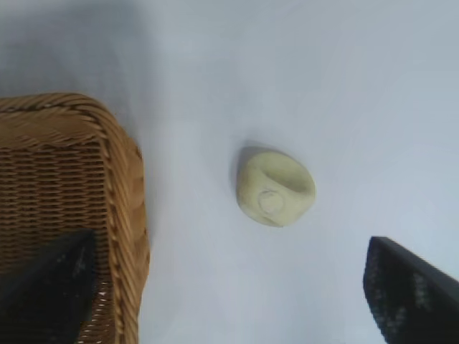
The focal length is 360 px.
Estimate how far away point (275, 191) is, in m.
0.268
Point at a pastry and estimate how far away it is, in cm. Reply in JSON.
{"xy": [275, 188], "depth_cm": 26.9}
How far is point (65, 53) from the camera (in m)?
0.319
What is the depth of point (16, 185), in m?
0.327
